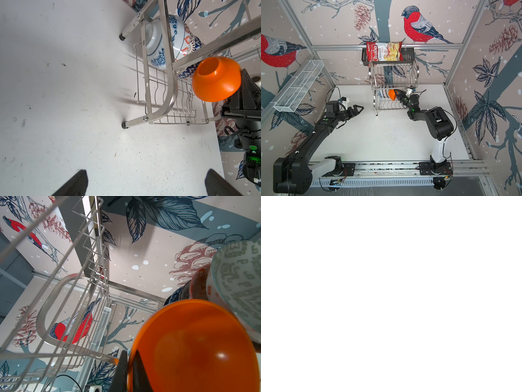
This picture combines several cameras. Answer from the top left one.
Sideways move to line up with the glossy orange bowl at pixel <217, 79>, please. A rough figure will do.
Best guess: 15 cm to the right.
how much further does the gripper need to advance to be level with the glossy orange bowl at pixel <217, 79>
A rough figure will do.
That'd be 19 cm.
